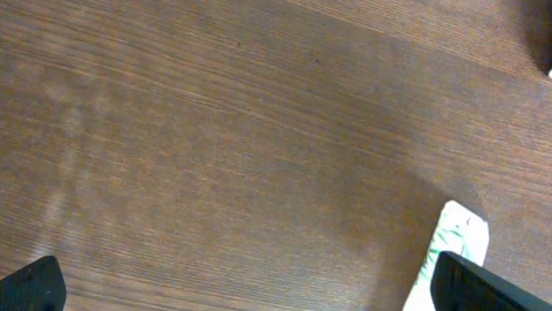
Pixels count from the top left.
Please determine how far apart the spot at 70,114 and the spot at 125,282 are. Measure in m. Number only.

0.136

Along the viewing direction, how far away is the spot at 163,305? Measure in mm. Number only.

285

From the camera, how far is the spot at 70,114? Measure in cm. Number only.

27.7

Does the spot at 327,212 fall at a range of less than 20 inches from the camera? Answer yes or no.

yes

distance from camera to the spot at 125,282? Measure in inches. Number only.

11.0

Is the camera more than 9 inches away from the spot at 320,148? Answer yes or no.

yes

